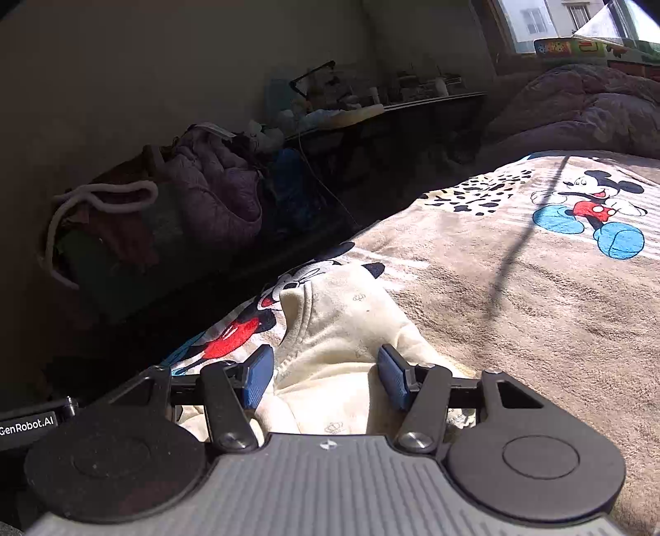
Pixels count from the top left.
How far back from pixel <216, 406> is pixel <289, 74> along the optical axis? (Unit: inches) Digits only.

45.4

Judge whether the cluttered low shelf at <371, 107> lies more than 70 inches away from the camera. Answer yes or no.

No.

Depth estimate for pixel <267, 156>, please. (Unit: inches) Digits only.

33.4

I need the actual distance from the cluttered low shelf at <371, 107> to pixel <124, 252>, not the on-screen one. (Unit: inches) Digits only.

30.5

